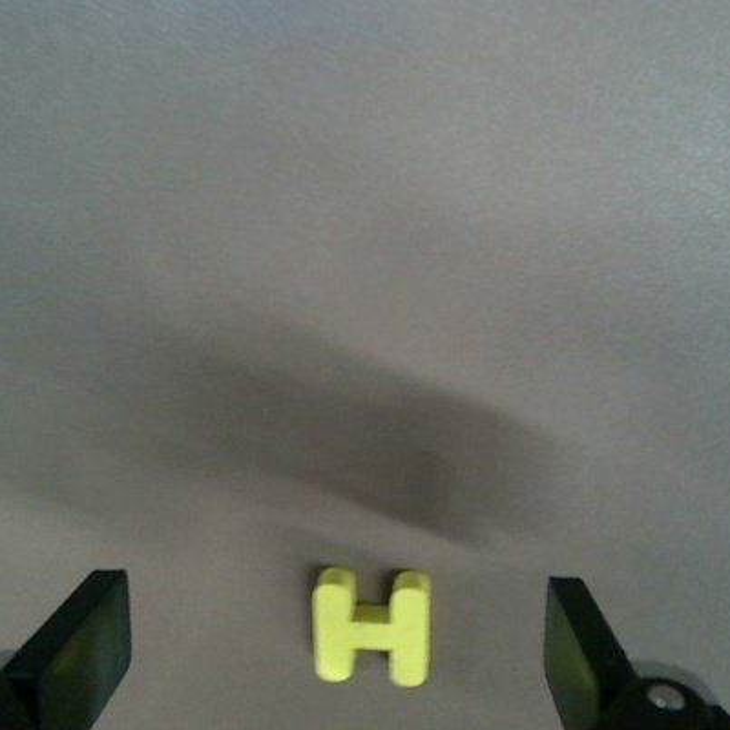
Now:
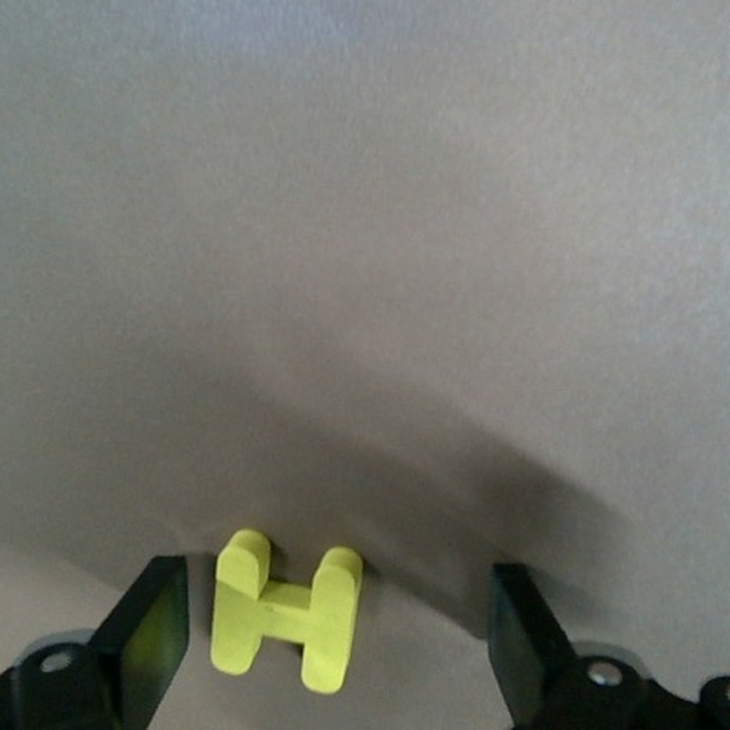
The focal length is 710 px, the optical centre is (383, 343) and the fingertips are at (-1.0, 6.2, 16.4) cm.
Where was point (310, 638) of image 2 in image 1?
[394, 646]
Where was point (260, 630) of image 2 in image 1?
[353, 644]
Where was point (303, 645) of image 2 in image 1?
[389, 651]
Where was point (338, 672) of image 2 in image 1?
[421, 669]
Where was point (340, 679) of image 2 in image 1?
[423, 675]
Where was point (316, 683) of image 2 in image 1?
[404, 680]
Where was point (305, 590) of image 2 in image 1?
[385, 608]
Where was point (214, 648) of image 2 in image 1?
[319, 663]
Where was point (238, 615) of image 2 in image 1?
[336, 636]
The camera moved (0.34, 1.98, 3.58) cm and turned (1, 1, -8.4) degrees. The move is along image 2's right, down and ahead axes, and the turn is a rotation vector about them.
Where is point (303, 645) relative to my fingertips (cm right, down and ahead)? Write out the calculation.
Match in image 1: (389, 651)
Lens distortion: small
Corrected for the turn = (389, 651) rotated by (-1, -1, 8.4) degrees = (330, 663)
Parallax in x = 330 - 303 = 27 px
Pixels from centre = 330 - 383 = -53 px
Depth = (focal length · move right - pixels from centre · move ahead) / parallax = (710 · 0.34 - (-53) · 3.58) / 27 = (241.4 - (-189.74)) / 27 = 431.14 / 27 = 16.0 cm
Right of the camera = (x - centre x) · depth / focal length = (303 - 383) · 16.0 / 710 = -1.8 cm
Down from the camera = (y - centre y) · depth / focal length = (645 - 343) · 16.0 / 710 = 6.8 cm
From the fingertips = (right, down, depth) - fingertips = (-1.8, 6.8, 16.0) - (-1.0, 6.2, 16.4) = (-0.8, 0.6, -0.4) cm
Between the fingers? yes
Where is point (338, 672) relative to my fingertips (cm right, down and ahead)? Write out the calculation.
Match in image 1: (421, 669)
Lens distortion: small
Corrected for the turn = (421, 669) rotated by (-1, -1, 8.4) degrees = (360, 685)
Parallax in x = 360 - 338 = 22 px
Pixels from centre = 360 - 383 = -23 px
Depth = (focal length · move right - pixels from centre · move ahead) / parallax = (710 · 0.34 - (-23) · 3.58) / 22 = (241.4 - (-82.34)) / 22 = 323.74 / 22 = 14.7 cm
Right of the camera = (x - centre x) · depth / focal length = (338 - 383) · 14.7 / 710 = -0.9 cm
Down from the camera = (y - centre y) · depth / focal length = (672 - 343) · 14.7 / 710 = 6.8 cm
From the fingertips = (right, down, depth) - fingertips = (-0.9, 6.8, 14.7) - (-1.0, 6.2, 16.4) = (0.1, 0.6, -1.7) cm
Between the fingers? yes
